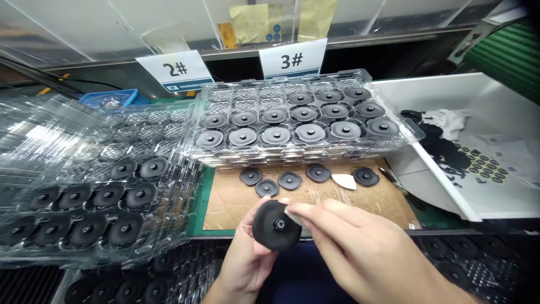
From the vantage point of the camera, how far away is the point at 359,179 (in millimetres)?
345

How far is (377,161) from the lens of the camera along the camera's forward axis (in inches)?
14.89

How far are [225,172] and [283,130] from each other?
0.802ft

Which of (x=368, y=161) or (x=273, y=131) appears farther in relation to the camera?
(x=368, y=161)

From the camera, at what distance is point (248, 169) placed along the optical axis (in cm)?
38.2

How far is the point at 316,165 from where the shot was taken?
372 mm

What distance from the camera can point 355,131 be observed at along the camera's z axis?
0.276 m

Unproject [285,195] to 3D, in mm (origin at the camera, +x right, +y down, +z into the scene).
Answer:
(47, 156, 350)

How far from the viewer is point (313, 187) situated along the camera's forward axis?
0.353 m

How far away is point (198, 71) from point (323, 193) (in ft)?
2.212

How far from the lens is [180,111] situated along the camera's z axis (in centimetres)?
40.6

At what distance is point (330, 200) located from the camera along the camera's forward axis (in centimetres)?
12.9

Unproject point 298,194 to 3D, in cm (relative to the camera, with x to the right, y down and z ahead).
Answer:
(8.0, 15.0, 34.7)

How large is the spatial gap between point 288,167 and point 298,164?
33 millimetres

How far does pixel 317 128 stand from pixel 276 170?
19.1 centimetres

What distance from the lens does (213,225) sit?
323mm

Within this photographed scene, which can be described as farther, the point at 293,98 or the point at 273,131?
the point at 293,98

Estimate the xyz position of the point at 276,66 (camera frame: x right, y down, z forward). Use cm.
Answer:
(3.0, -40.2, 46.3)

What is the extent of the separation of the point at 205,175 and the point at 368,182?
455mm

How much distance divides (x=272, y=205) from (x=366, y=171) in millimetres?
332
